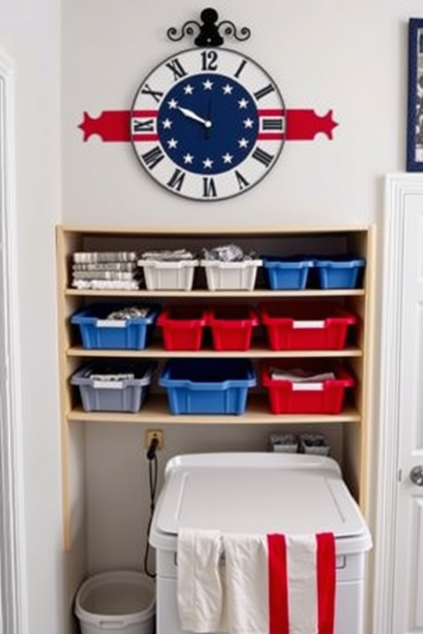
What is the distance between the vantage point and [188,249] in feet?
7.61

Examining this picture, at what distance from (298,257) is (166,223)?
1.57 ft

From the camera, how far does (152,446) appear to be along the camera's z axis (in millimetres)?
2334

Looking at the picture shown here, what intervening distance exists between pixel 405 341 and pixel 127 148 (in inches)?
46.9

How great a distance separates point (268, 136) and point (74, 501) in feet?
4.75

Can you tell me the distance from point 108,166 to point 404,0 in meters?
1.17

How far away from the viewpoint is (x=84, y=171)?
220cm

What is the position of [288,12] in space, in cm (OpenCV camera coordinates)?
(27, -105, 215)

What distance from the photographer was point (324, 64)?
216 cm

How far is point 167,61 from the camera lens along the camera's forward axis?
7.07 feet

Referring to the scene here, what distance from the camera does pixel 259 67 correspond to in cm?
216

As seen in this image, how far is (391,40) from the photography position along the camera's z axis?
2156mm

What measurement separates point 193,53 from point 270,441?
141cm

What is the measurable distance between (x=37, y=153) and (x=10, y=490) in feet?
3.18

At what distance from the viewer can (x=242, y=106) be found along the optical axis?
216cm

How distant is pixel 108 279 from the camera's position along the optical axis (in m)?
2.07

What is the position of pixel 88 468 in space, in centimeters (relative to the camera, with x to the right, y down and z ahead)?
(-47, 58, 238)

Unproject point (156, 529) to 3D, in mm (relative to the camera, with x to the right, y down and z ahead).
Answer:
(-160, 619, 1822)
